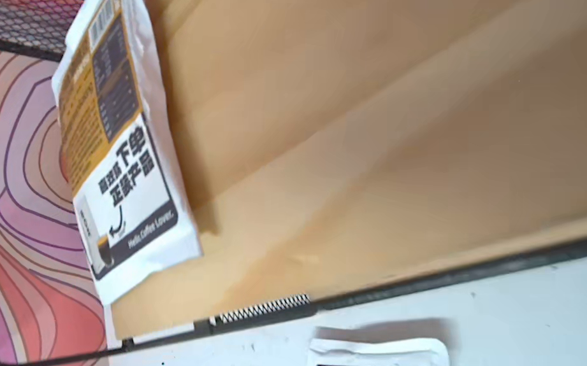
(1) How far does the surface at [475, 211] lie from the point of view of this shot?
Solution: approximately 9.8 centimetres
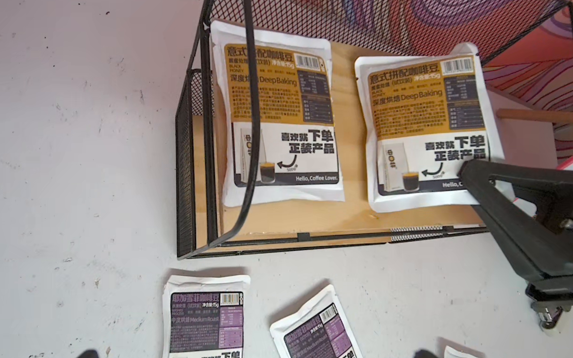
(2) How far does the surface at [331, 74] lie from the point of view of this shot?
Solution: approximately 26.6 centimetres
